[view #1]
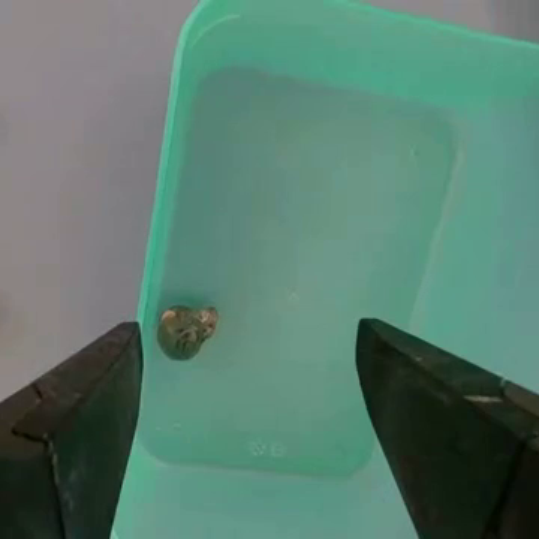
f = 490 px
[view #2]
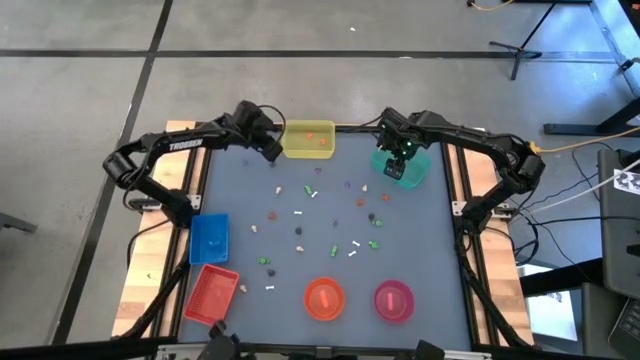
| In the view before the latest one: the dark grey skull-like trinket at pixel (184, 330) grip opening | 0.9 inches. |
